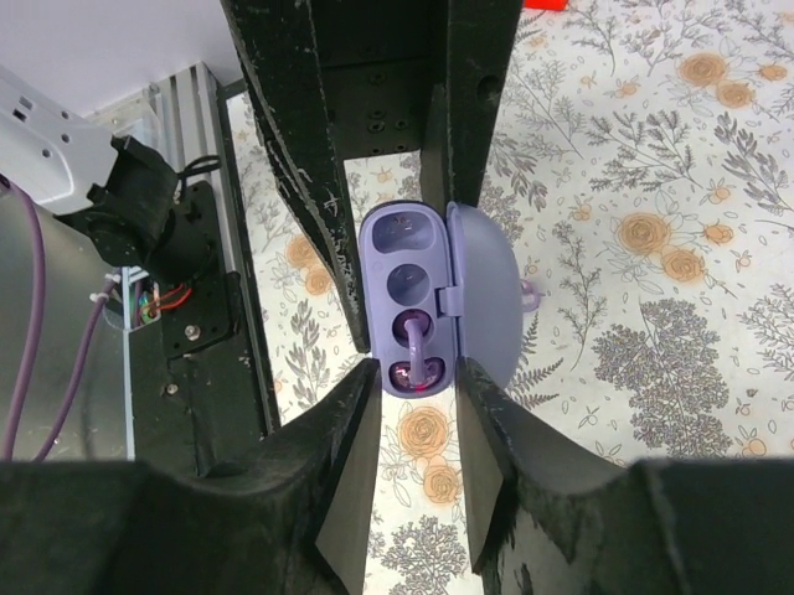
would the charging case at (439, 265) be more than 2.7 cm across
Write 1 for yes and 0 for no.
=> 1
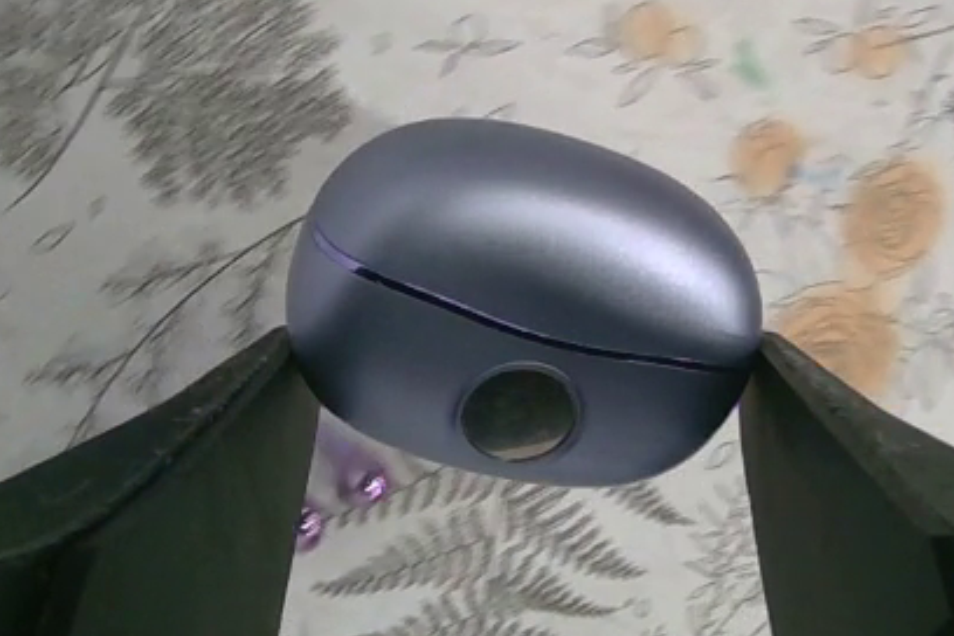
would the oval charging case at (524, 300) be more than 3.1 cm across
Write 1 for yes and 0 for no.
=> 1
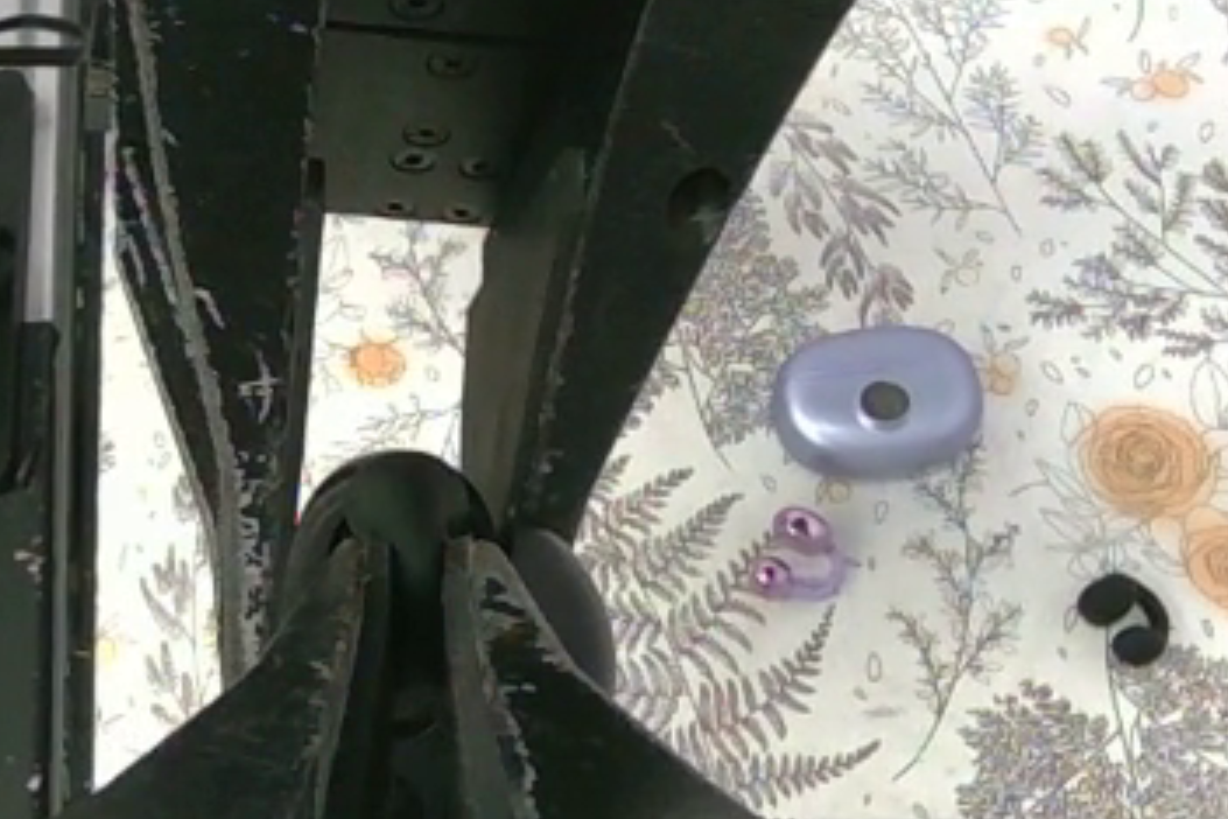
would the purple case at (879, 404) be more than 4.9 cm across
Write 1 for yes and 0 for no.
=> 1
